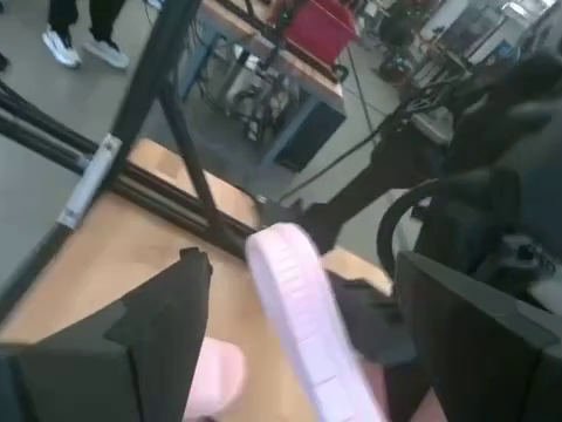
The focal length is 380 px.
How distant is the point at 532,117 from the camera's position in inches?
6.44

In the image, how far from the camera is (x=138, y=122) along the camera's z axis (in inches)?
22.13

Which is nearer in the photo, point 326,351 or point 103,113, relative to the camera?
point 326,351

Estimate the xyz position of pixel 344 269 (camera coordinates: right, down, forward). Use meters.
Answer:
(0.149, 0.137, 0.904)

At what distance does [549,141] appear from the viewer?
0.151 m

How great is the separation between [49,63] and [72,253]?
1998mm

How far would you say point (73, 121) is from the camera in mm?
1844

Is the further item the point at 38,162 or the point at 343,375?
the point at 38,162

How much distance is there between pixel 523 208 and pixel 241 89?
2.882m

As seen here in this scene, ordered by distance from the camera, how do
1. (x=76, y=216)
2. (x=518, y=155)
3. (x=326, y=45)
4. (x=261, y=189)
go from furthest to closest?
(x=261, y=189) → (x=326, y=45) → (x=76, y=216) → (x=518, y=155)

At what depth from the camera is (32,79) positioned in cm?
186.9

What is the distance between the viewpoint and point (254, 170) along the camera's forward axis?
2412mm

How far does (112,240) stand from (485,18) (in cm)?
499.8

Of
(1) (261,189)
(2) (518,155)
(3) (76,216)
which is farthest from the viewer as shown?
(1) (261,189)

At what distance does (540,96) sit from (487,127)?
2.8cm

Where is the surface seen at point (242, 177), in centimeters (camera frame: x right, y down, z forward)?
(-23.8, -20.5, 231.9)

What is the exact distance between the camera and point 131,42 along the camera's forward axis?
2.549 meters

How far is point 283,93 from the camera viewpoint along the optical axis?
2.678m

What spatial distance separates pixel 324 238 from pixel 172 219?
10.76 inches

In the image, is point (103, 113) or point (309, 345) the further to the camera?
point (103, 113)

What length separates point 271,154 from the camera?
226.7 centimetres

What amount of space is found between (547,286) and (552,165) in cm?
8.2

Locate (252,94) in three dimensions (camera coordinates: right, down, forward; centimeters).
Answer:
(-22.1, -87.6, 283.4)
